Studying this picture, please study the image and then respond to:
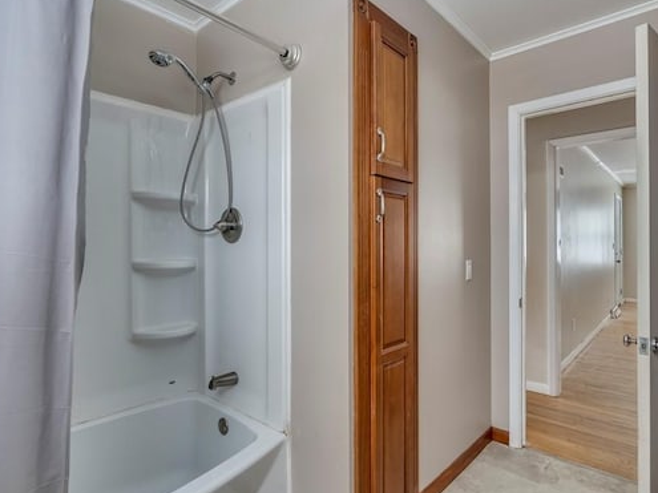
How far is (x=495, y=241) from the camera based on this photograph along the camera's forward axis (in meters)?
2.54

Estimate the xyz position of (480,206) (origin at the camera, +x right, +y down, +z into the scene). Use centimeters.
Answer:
(92, -24, 243)

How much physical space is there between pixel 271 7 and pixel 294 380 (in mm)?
1654

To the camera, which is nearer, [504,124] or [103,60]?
[103,60]

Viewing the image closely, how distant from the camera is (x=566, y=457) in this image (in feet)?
7.72

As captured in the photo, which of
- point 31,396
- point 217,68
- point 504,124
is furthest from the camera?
point 504,124

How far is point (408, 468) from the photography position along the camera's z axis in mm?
1718

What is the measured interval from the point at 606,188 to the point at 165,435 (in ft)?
23.4

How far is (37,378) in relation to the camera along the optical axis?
0.74 meters

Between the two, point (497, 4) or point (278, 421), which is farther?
point (497, 4)

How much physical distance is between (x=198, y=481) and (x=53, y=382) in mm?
794

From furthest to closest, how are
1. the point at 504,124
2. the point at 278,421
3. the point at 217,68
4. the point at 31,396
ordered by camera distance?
the point at 504,124 > the point at 217,68 > the point at 278,421 > the point at 31,396

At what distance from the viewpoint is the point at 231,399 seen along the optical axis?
190 centimetres

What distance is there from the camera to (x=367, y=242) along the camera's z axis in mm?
1490

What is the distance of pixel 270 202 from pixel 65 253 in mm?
1025

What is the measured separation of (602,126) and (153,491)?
3.81 metres

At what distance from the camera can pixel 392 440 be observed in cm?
161

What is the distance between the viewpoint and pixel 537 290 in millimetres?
3393

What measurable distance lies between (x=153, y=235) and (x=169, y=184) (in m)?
0.29

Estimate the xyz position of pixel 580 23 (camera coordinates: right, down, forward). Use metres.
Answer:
(1.37, -1.22, 2.24)

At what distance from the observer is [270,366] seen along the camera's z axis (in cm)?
173

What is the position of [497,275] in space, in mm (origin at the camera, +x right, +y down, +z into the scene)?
(1065, 187, 2534)
